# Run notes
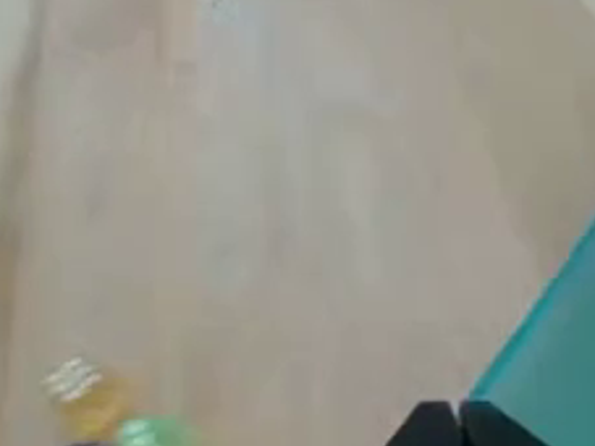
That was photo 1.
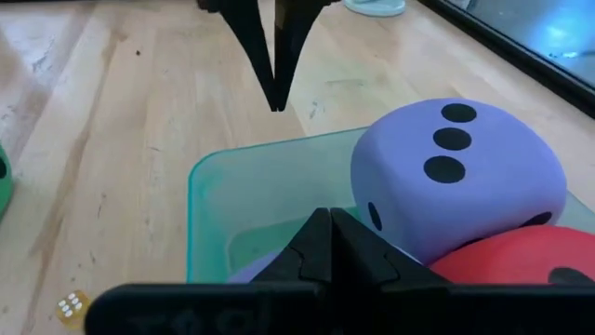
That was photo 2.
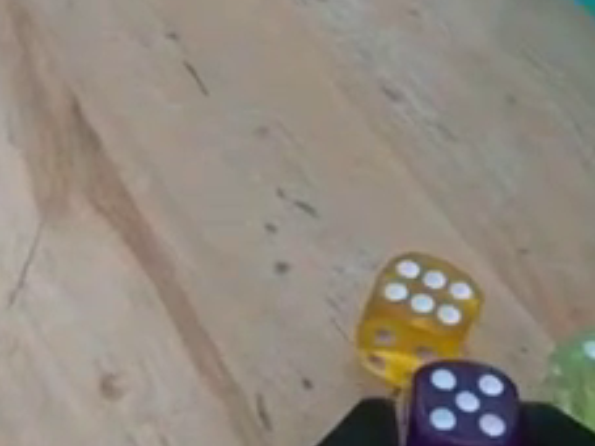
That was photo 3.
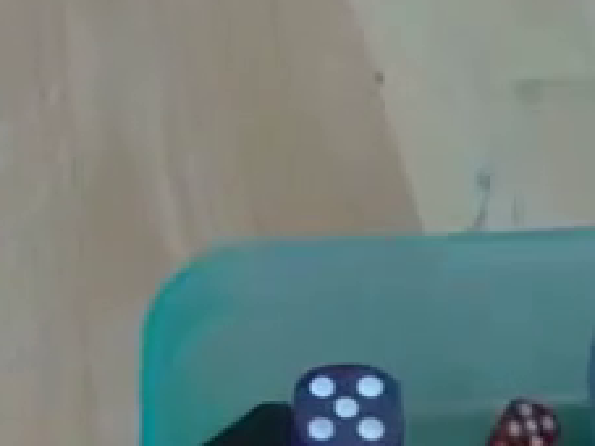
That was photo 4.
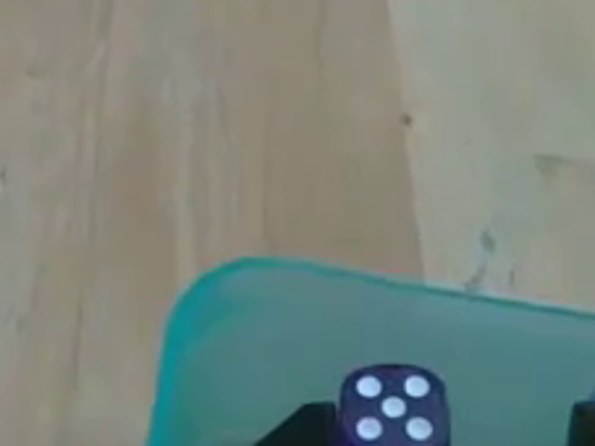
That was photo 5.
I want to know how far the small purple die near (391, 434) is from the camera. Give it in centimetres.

9.8

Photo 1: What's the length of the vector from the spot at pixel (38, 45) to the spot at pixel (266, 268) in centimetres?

15.0

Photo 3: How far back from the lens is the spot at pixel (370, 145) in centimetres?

14.6

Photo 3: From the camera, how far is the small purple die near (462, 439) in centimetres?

9.1

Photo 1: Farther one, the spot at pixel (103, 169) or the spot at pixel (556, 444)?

spot at pixel (103, 169)

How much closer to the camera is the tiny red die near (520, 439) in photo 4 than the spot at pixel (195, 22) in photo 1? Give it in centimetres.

11.3

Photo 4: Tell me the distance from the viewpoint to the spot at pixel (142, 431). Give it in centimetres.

19.5

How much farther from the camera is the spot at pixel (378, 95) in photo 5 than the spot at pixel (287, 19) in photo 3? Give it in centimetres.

10.2

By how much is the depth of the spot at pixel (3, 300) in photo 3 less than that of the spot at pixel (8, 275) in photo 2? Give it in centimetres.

6.6

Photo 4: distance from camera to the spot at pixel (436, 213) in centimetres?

23.5

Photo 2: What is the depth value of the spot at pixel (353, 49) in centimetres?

38.5

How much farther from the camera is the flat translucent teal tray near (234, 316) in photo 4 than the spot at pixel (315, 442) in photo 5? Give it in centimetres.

12.3

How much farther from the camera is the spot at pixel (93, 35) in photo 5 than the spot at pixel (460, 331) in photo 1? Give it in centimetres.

5.9

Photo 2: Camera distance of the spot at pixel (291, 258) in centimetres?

6.8

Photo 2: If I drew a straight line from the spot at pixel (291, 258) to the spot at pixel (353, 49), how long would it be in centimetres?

36.8

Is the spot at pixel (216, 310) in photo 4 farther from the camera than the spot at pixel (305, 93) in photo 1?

No

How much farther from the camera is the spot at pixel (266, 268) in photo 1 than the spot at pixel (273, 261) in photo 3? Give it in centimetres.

9.7

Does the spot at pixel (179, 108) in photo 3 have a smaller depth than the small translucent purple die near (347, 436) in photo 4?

No

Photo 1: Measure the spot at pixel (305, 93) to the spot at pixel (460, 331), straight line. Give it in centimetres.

10.3

